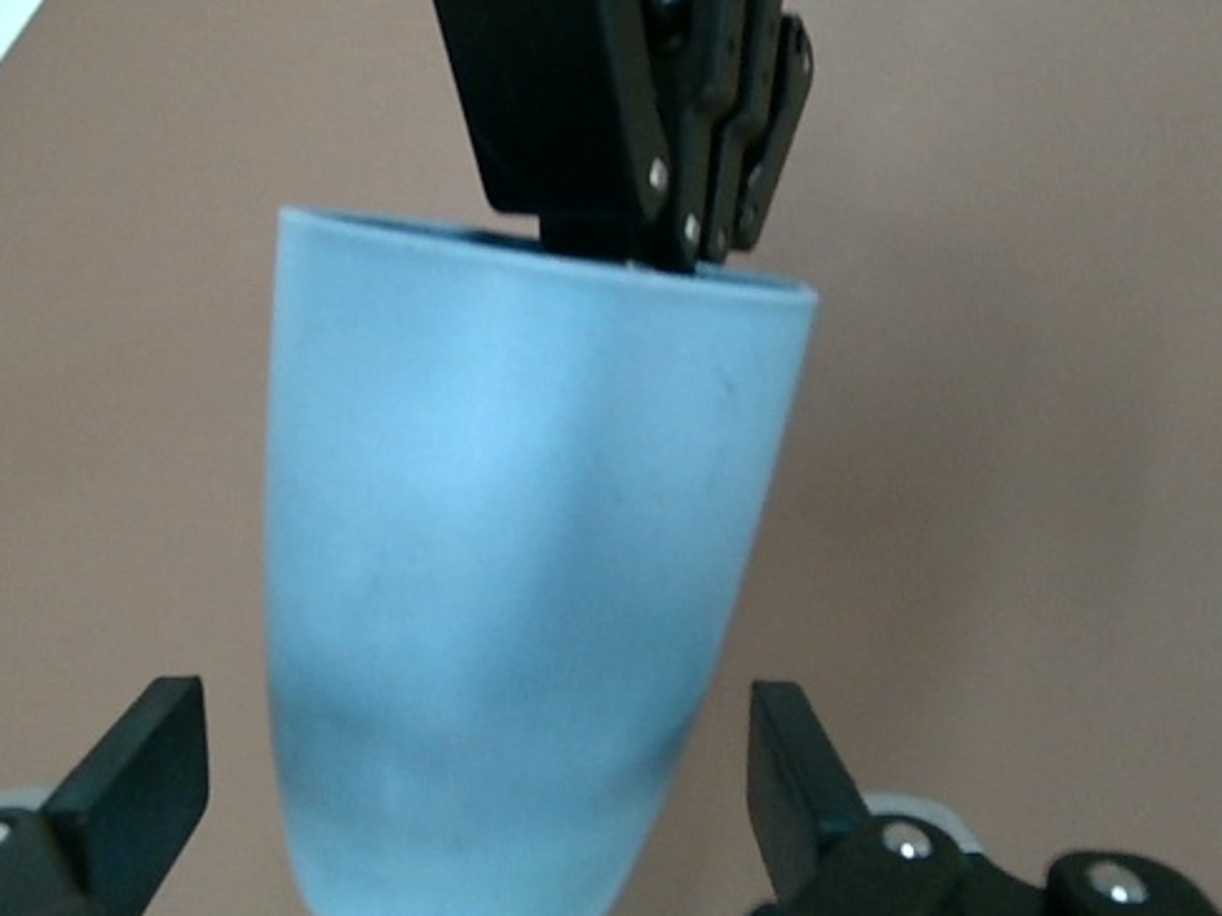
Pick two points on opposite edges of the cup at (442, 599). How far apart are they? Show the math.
Actual size ≈ 7.3 cm
Edge pixels: (266, 571), (719, 644)
Size in pixels = √((719 − 266)² + (644 − 571)²) = 459 px
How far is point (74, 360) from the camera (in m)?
0.51
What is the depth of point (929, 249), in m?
0.52
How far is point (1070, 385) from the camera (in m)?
0.49
